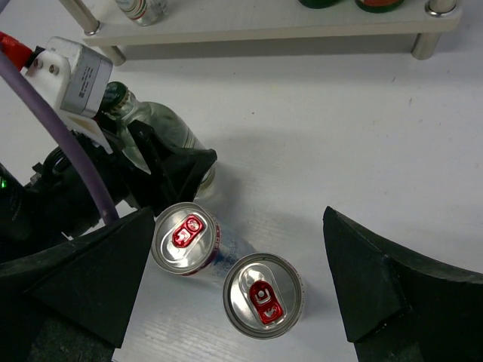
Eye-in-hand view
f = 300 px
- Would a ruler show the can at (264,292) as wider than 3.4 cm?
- yes
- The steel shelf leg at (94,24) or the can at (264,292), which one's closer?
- the can
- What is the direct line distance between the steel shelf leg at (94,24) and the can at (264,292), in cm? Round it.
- 45 cm
